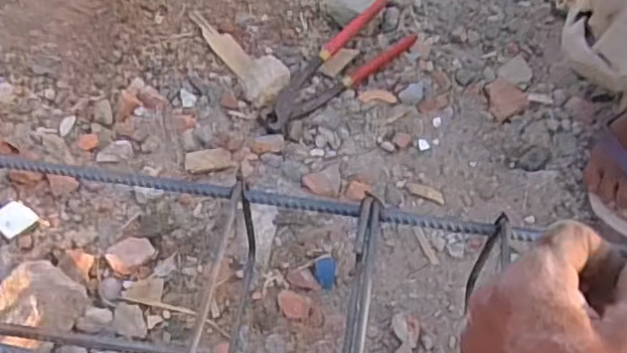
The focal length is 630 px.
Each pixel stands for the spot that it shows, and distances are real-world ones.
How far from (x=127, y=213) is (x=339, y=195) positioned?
0.224 m

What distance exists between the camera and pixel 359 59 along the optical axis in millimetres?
773

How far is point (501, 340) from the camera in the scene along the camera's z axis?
249 mm

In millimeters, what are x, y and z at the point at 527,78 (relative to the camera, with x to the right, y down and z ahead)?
(262, -121, 775)

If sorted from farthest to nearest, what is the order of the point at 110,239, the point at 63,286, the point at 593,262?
the point at 110,239
the point at 63,286
the point at 593,262

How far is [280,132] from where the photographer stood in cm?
71.7

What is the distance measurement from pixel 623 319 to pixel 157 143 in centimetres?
56.8

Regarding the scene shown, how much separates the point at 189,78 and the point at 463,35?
34.8cm

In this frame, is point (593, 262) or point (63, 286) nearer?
point (593, 262)

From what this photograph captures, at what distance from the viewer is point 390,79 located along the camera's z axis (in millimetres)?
759

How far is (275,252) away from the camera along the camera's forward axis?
64.4 centimetres

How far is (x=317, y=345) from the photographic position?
604 mm

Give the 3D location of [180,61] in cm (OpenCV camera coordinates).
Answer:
(-15.8, -13.7, 76.3)

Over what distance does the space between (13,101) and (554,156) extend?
2.041 ft

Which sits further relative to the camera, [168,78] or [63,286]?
[168,78]

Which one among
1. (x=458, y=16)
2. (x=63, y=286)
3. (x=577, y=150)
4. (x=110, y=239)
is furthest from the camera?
(x=458, y=16)

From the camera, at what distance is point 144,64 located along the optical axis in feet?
2.495

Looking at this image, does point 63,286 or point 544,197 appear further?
point 544,197

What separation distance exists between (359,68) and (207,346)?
372 mm

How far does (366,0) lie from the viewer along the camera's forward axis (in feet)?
2.576

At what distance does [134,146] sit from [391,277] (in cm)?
32.0

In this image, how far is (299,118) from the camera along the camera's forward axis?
0.727 m

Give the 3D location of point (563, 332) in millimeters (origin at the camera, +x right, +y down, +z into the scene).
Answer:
(96, 60, 237)
